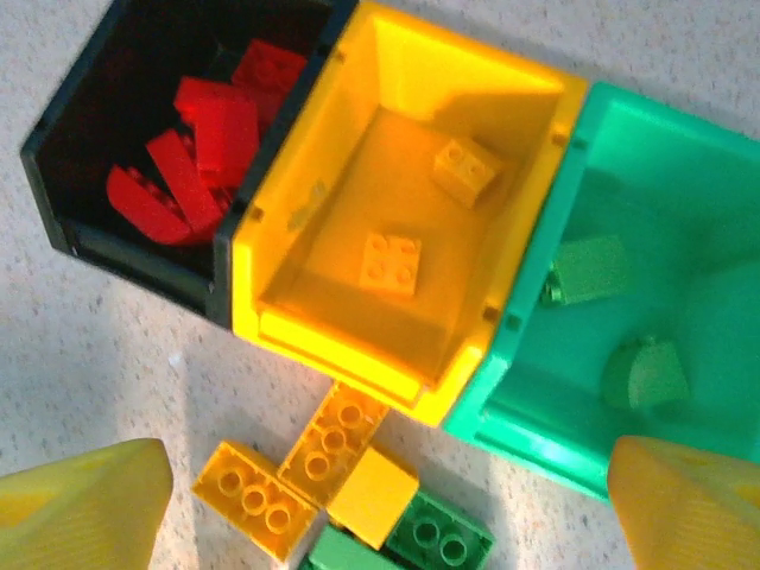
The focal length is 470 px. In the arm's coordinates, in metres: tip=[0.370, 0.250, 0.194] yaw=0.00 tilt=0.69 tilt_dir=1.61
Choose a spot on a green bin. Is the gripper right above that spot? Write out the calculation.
Green bin: pixel (523, 416)
Going straight down, the gripper lands at: (397, 419)
Error right in the image ≈ 0.061 m
Error up in the image ≈ 0.003 m
Image right, in the arm's axes = (cos(yaw), sin(yaw)) = (cos(0.00), sin(0.00)) = (1.000, 0.000)
Image up, in the arm's axes = (-sin(yaw), cos(yaw)) = (0.000, 1.000)
Move = error right × image right + error up × image up = 0.061 × (1.000, 0.000) + 0.003 × (0.000, 1.000) = (0.061, 0.003) m
Goal = tip + move = (0.370, 0.250) + (0.061, 0.003) = (0.431, 0.253) m
Distance to move = √(0.061² + 0.003²) = 0.061 m
Lined up (within 0.02 m)? 0.061 ≥ 0.02, so no
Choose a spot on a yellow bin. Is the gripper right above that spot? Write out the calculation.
Yellow bin: pixel (333, 339)
Going straight down, the gripper lands at: (397, 419)
Error right in the image ≈ -0.032 m
Error up in the image ≈ 0.042 m
Image right, in the arm's axes = (cos(yaw), sin(yaw)) = (cos(0.00), sin(0.00)) = (1.000, 0.000)
Image up, in the arm's axes = (-sin(yaw), cos(yaw)) = (0.000, 1.000)
Move = error right × image right + error up × image up = -0.032 × (1.000, 0.000) + 0.042 × (0.000, 1.000) = (-0.032, 0.042) m
Goal = tip + move = (0.370, 0.250) + (-0.032, 0.042) = (0.338, 0.292) m
Distance to move = √((-0.032)² + 0.042²) = 0.053 m
Lined up (within 0.02 m)? 0.053 ≥ 0.02, so no
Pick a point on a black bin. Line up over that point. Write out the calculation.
Black bin: pixel (143, 267)
Going straight down, the gripper lands at: (397, 419)
Error right in the image ≈ -0.138 m
Error up in the image ≈ 0.082 m
Image right, in the arm's axes = (cos(yaw), sin(yaw)) = (cos(0.00), sin(0.00)) = (1.000, 0.000)
Image up, in the arm's axes = (-sin(yaw), cos(yaw)) = (0.000, 1.000)
Move = error right × image right + error up × image up = -0.138 × (1.000, 0.000) + 0.082 × (0.000, 1.000) = (-0.138, 0.082) m
Goal = tip + move = (0.370, 0.250) + (-0.138, 0.082) = (0.232, 0.332) m
Distance to move = √((-0.138)² + 0.082²) = 0.161 m
Already lined up (within 0.02 m)? 0.161 ≥ 0.02, so no
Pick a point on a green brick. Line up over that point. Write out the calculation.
Green brick: pixel (439, 540)
Going straight down, the gripper lands at: (397, 419)
Error right in the image ≈ 0.021 m
Error up in the image ≈ -0.060 m
Image right, in the arm's axes = (cos(yaw), sin(yaw)) = (cos(0.00), sin(0.00)) = (1.000, 0.000)
Image up, in the arm's axes = (-sin(yaw), cos(yaw)) = (0.000, 1.000)
Move = error right × image right + error up × image up = 0.021 × (1.000, 0.000) + (-0.060) × (0.000, 1.000) = (0.021, -0.060) m
Goal = tip + move = (0.370, 0.250) + (0.021, -0.060) = (0.391, 0.190) m
Distance to move = √(0.021² + (-0.060)²) = 0.064 m
Already lined up (within 0.02 m)? 0.064 ≥ 0.02, so no
